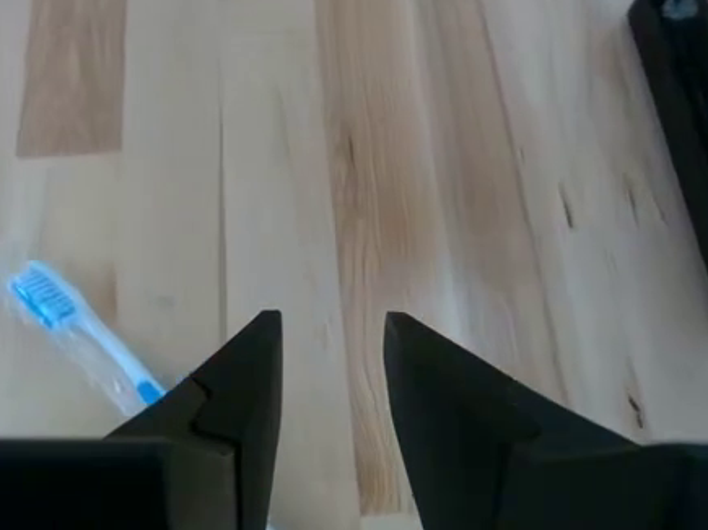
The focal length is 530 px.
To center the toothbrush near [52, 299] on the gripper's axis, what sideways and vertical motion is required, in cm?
9.5 cm left, 3.2 cm down
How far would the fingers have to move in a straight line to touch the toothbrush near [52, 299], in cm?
12.6 cm
